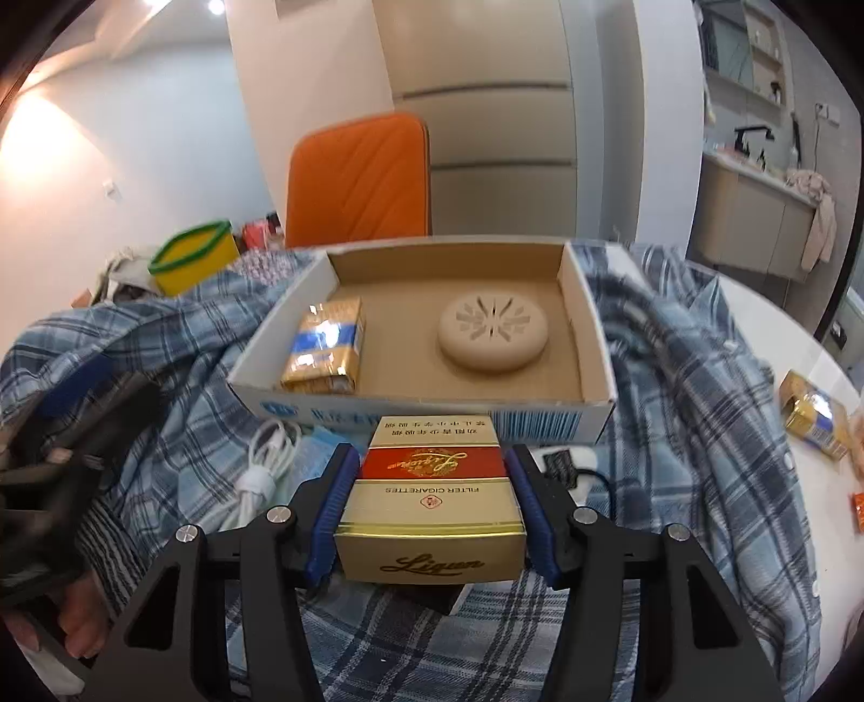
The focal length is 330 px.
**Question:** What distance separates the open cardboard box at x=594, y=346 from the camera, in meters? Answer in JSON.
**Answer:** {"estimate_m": 0.182}

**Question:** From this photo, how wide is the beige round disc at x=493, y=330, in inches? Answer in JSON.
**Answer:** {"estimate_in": 3.2}

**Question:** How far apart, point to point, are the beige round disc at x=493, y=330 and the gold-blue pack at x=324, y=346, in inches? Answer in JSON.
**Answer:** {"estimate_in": 4.9}

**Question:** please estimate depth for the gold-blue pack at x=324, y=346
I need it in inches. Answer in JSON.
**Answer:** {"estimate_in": 9.4}

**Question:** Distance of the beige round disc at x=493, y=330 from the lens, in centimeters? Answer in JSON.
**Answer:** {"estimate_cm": 23.2}

